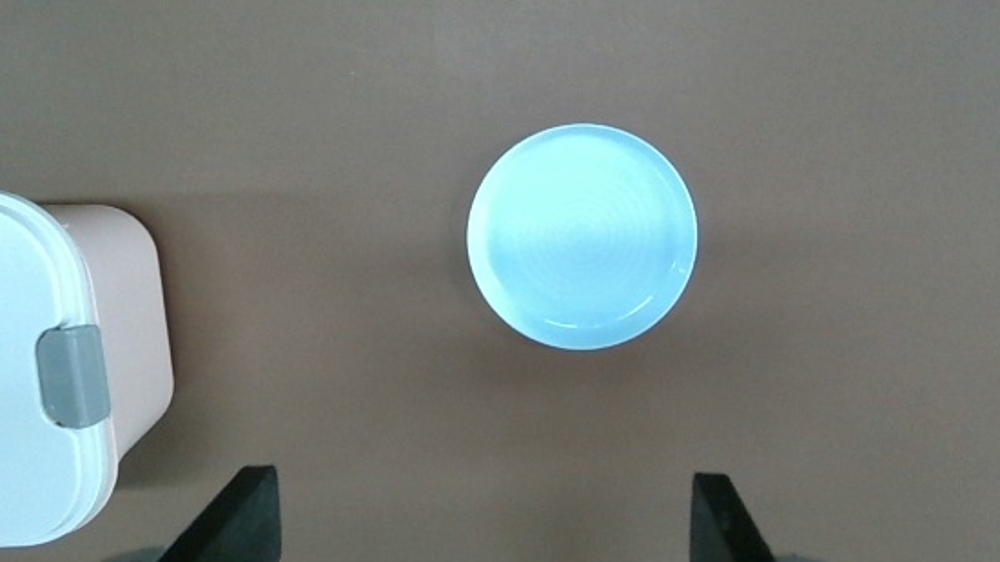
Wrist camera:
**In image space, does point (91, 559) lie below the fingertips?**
yes

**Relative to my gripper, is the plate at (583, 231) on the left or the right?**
right

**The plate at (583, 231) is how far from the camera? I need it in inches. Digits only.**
22.9

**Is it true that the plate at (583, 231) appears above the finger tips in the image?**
yes

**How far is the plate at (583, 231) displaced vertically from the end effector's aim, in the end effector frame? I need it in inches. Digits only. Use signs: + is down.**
-0.5

